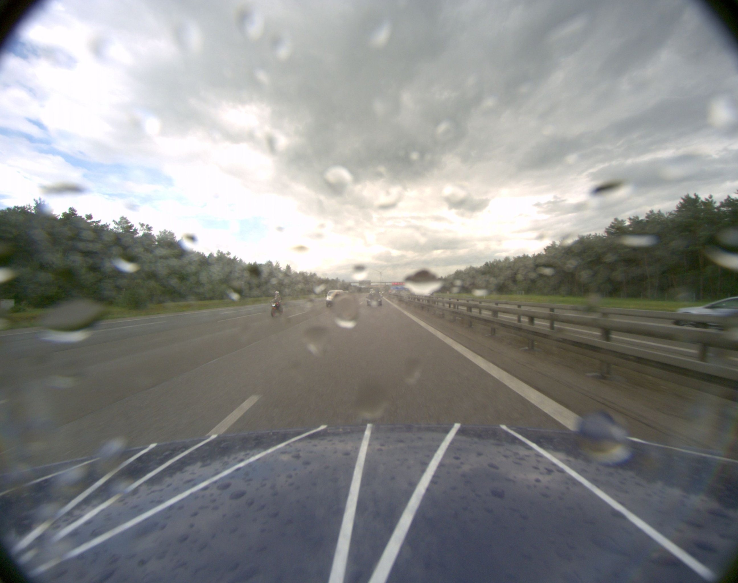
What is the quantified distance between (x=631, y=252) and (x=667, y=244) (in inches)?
620

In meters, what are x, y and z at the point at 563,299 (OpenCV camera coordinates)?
(37.29, 0.88, 50.20)

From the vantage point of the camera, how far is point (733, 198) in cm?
3363

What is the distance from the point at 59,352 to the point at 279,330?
6750 mm

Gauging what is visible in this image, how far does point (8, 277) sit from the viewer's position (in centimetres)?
2232

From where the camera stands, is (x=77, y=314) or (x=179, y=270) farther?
(x=179, y=270)

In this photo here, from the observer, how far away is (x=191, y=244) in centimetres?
5511

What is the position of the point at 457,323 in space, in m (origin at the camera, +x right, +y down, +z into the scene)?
(4.12, 1.37, 12.31)

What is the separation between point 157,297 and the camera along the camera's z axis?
37.7 meters

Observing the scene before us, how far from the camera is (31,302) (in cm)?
2491

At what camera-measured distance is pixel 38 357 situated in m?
7.62

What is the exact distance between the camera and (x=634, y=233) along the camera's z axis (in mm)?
43681

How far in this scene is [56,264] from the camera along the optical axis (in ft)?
96.0

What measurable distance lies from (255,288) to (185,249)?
59.4 ft

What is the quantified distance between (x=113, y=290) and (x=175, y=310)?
14889 mm

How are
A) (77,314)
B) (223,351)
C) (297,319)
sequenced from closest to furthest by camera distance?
(223,351) → (297,319) → (77,314)

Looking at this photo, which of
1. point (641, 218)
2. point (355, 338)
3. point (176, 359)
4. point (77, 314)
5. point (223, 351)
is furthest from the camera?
point (641, 218)

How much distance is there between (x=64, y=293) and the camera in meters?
27.9

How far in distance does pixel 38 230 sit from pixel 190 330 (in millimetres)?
35482

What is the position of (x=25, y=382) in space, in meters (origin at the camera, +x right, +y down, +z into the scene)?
(-7.12, 1.81, 5.34)

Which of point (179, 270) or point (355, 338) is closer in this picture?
point (355, 338)

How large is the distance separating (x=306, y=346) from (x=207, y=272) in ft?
177
